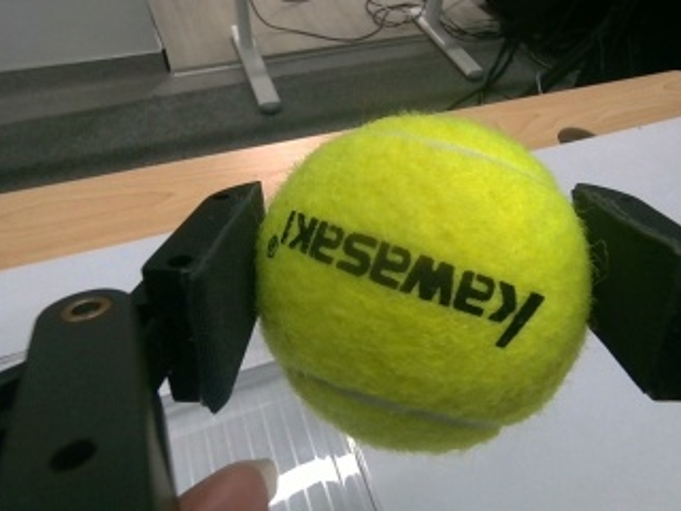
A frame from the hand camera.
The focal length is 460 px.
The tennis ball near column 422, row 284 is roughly 6.7 cm across.
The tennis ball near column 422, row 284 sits 8.0 cm from the camera.
